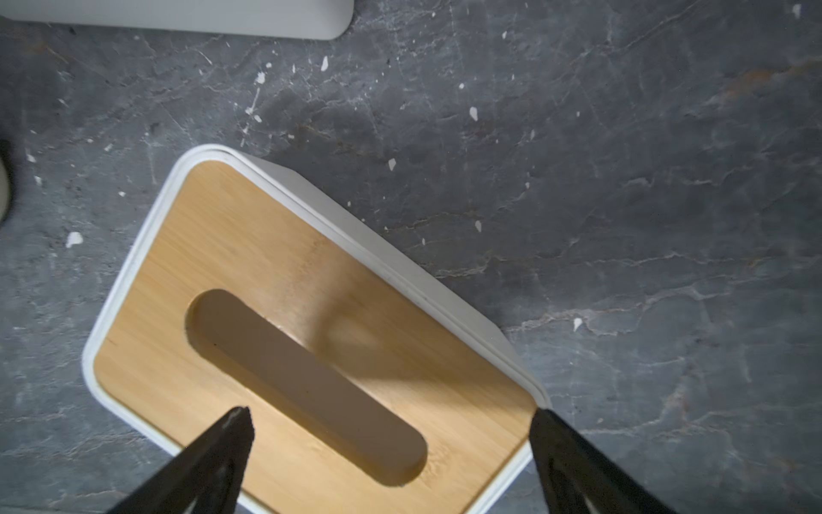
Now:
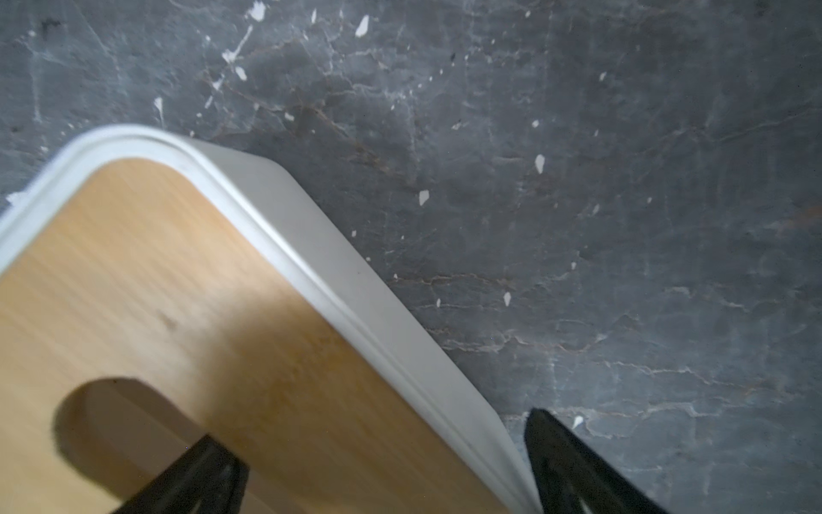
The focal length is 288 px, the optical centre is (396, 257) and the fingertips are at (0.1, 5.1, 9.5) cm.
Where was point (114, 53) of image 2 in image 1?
[188, 130]
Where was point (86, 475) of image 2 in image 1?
[203, 357]
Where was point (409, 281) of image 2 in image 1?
[397, 229]
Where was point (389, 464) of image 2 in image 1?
[376, 321]
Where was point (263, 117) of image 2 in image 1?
[275, 141]
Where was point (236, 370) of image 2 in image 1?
[272, 273]
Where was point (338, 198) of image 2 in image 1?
[333, 181]
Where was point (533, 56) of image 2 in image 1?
[445, 40]
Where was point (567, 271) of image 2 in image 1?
[523, 191]
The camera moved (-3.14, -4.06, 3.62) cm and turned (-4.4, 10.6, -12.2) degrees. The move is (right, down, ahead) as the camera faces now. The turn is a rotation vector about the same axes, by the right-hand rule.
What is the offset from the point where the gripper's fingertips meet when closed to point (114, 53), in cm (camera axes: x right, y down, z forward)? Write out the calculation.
Match in image 1: (188, 130)
Lens distortion: small
Without the rotation = (188, 130) rotated by (4.4, -10.6, 12.2) degrees = (124, 20)
Shift in y = 20 - 53 = -33 px
Pixels from centre = 20 - 257 = -237 px
Depth = (focal length · move down - pixels from centre · move ahead) / shift = (288 · (-4.06) - (-237) · 3.62) / (-33) = (-1169.28 - (-857.94)) / (-33) = -311.34 / (-33) = 9.4 cm
Right of the camera ≈ -9.2 cm
Down from the camera ≈ -6.3 cm
From the fingertips = (right, down, depth) - fingertips = (-9.2, -6.3, 9.4) - (0.1, 5.1, 9.5) = (-9.3, -11.4, -0.1) cm
Between the fingers? no
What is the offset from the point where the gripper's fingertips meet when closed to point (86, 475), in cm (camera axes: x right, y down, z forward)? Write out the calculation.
Match in image 1: (203, 357)
Lens distortion: small
Without the rotation = (203, 357) rotated by (4.4, -10.6, 12.2) degrees = (101, 292)
Shift in y = 292 - 475 = -183 px
Pixels from centre = 292 - 257 = 35 px
Depth = (focal length · move down - pixels from centre · move ahead) / shift = (288 · (-4.06) - 35 · 3.62) / (-183) = (-1169.28 - 126.7) / (-183) = -1295.98 / (-183) = 7.1 cm
Right of the camera ≈ -7.6 cm
Down from the camera ≈ 5.0 cm
From the fingertips = (right, down, depth) - fingertips = (-7.6, 5.0, 7.1) - (0.1, 5.1, 9.5) = (-7.7, -0.1, -2.4) cm
Between the fingers? no
